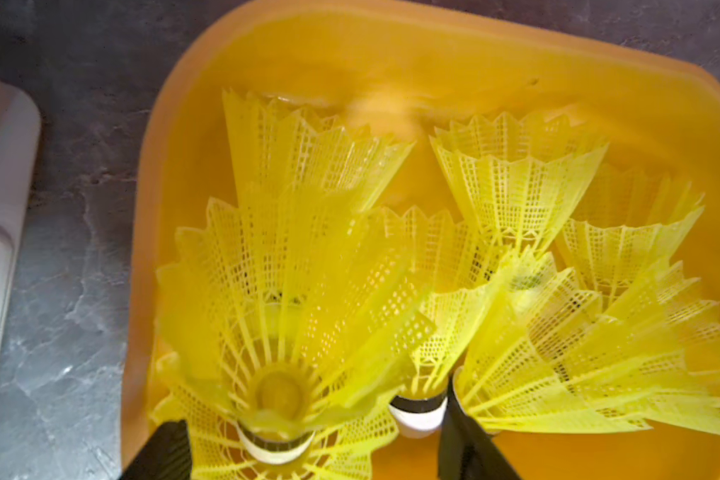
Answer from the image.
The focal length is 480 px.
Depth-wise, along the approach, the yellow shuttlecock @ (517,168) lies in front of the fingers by 8.8 centimetres.
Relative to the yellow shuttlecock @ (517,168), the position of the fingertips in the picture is lower.
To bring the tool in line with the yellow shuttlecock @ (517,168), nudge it right.
